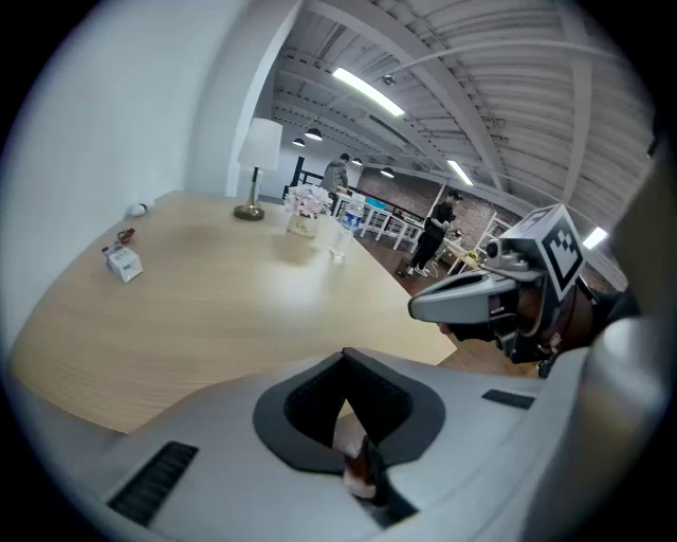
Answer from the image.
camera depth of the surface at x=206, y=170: 0.79 m
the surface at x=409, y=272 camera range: 2.73 m
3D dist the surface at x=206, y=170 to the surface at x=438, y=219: 2.91 m
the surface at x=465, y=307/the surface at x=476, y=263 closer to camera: the surface at x=465, y=307
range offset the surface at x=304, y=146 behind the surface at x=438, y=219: 2.42 m
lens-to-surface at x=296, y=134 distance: 4.45 m
